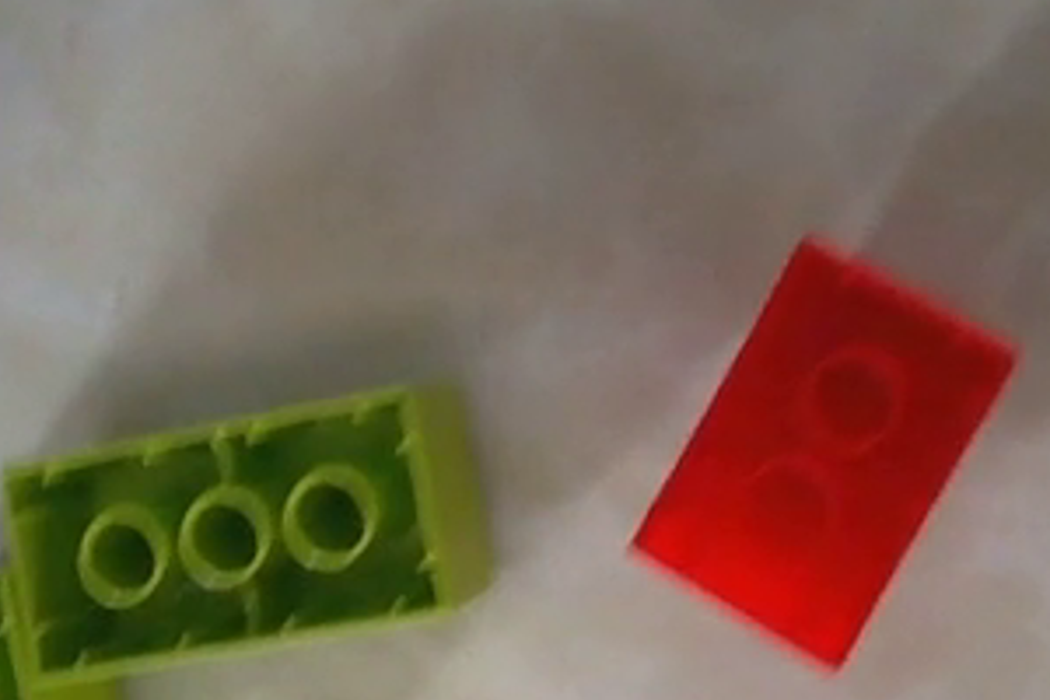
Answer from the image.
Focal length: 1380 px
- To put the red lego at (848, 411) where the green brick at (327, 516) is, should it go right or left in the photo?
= left
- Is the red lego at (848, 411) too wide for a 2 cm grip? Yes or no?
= Yes.
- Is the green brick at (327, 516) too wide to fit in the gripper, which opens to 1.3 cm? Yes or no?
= Yes.
